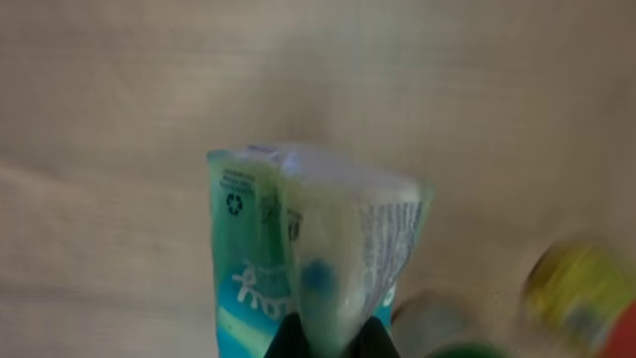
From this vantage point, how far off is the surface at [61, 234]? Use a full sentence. The distance between the camera and the surface at [61, 234] comes out to 0.264 m.
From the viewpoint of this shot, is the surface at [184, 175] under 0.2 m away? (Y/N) N.
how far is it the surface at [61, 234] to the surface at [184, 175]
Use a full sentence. The direct distance between the surface at [61, 234] and the surface at [184, 175] works out to 0.081 m.
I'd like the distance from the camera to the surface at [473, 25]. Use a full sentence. The range from the camera to the surface at [473, 25] is 0.246 m.
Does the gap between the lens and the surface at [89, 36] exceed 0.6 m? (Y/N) N.
